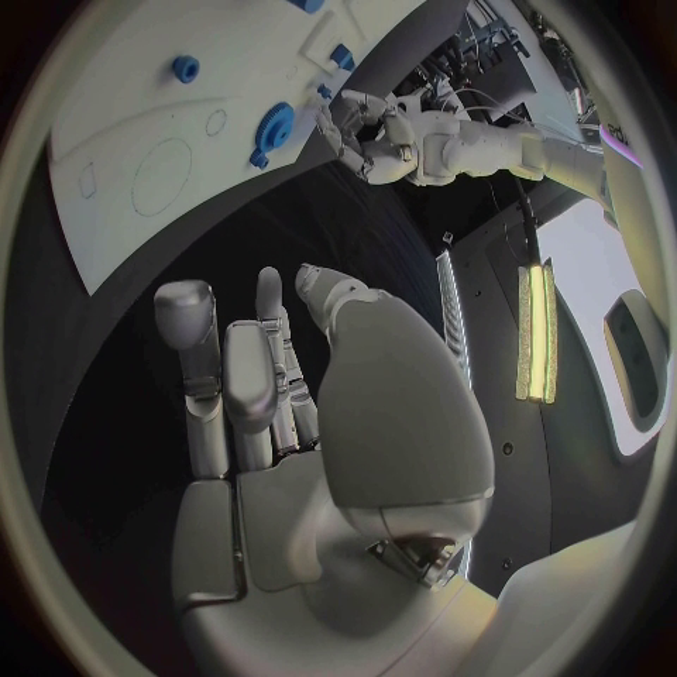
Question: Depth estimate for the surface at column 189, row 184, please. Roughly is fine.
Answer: In this image, the depth of the surface at column 189, row 184 is roughly 14 centimeters.

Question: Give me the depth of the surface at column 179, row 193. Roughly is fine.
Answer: In this image, the depth of the surface at column 179, row 193 is roughly 14 centimeters.

